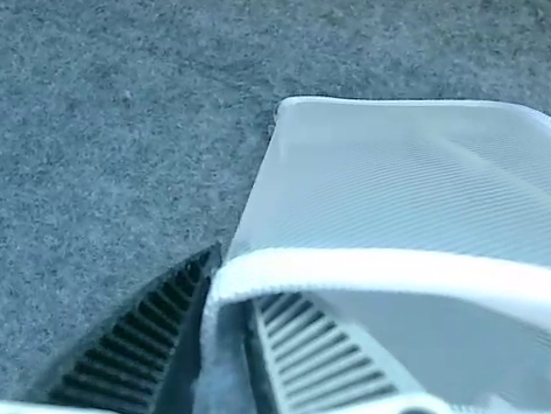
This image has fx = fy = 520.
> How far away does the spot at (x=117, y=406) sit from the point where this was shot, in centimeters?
8.3
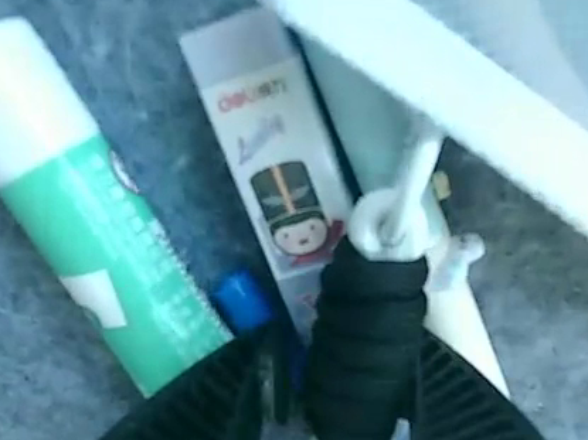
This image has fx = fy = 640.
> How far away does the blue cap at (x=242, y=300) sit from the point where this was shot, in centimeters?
11.8
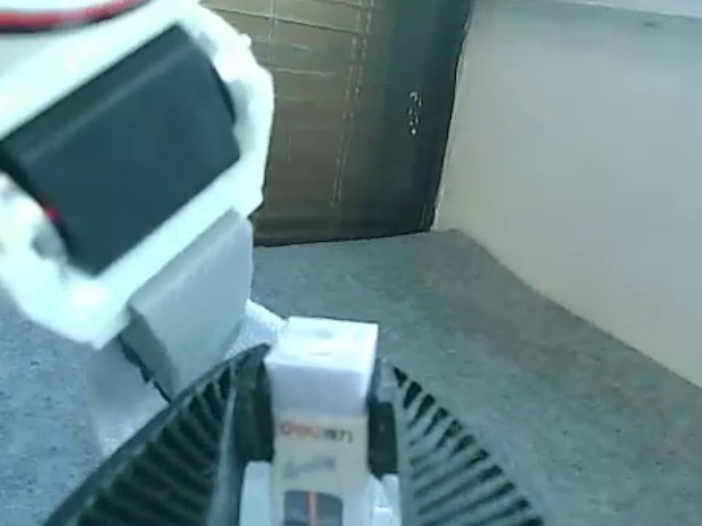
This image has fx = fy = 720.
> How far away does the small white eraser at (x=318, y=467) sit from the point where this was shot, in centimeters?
12.2
